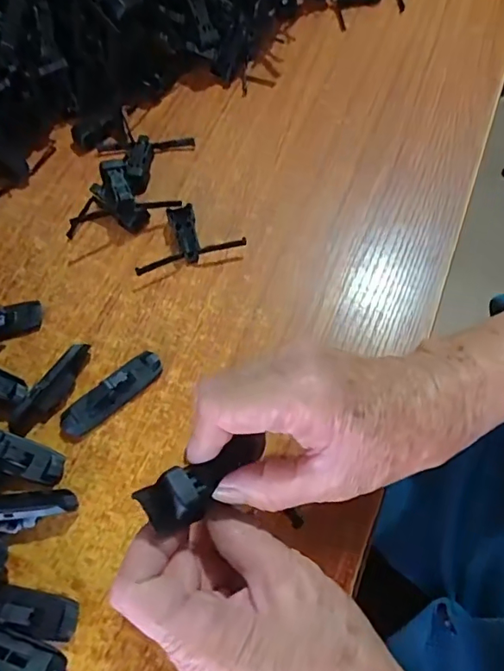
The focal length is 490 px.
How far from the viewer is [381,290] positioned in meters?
0.362

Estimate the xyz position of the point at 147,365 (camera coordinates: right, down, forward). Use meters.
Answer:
(-0.072, 0.020, 0.335)

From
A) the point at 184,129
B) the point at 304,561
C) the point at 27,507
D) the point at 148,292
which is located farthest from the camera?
the point at 184,129

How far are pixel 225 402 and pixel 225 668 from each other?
100 mm

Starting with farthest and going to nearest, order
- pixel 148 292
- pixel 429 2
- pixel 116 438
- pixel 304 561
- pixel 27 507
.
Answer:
pixel 429 2, pixel 148 292, pixel 116 438, pixel 27 507, pixel 304 561

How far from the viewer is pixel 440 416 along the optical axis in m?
0.216

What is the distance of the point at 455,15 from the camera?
488 mm

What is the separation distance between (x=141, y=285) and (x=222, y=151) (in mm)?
146

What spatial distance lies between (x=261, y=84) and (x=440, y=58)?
0.174 meters

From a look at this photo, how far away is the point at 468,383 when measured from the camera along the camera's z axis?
0.225 metres

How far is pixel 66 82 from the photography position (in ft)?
1.387

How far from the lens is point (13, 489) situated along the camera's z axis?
11.95 inches

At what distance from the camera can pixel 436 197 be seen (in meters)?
0.393

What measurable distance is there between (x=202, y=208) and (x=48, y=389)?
0.186 m

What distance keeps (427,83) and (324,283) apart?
24.6 cm

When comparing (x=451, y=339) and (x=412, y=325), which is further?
(x=412, y=325)

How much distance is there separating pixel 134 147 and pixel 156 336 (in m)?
0.180

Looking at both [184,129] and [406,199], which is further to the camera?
[184,129]

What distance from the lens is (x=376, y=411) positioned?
0.206 meters

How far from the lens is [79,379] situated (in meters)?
0.340

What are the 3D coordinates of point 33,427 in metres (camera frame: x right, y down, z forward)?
(-0.148, 0.062, 0.330)

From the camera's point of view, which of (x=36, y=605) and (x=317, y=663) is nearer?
(x=317, y=663)

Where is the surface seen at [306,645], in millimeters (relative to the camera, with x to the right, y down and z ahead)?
(21, 121, 190)
